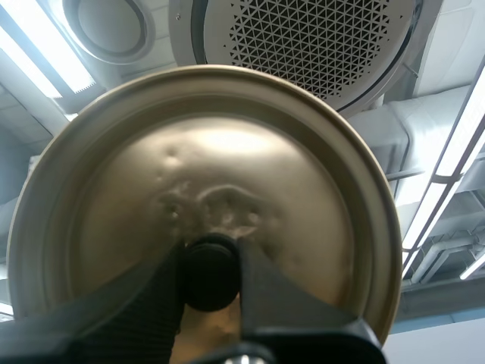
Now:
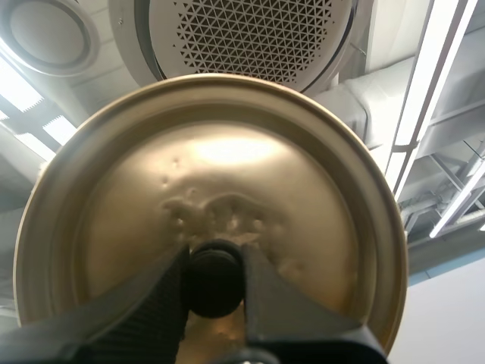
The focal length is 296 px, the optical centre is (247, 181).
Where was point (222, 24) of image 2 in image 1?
[275, 29]
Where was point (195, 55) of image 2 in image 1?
[244, 57]
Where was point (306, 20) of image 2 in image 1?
[360, 34]
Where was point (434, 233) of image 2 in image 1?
[465, 275]
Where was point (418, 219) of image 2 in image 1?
[449, 258]
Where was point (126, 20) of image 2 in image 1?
[183, 16]
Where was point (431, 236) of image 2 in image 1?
[462, 277]
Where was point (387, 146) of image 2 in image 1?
[427, 175]
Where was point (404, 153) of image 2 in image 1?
[444, 185]
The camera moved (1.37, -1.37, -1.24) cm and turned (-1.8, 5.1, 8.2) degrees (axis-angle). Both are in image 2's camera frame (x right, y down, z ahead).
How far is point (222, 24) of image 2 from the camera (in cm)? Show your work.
Match in image 1: (275, 29)
Lens distortion: small
Without the rotation = (275, 29) rotated by (1.8, -5.1, -8.2) degrees = (226, 17)
Parallax in y = 17 - 24 = -7 px, too small to triangulate
Depth by eye ~ 92.7 cm
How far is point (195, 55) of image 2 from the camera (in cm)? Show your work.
Match in image 1: (244, 57)
Lens distortion: small
Without the rotation = (244, 57) rotated by (1.8, -5.1, -8.2) degrees = (199, 49)
Parallax in y = 49 - 55 = -6 px, too small to triangulate
Depth by eye ~ 98.1 cm
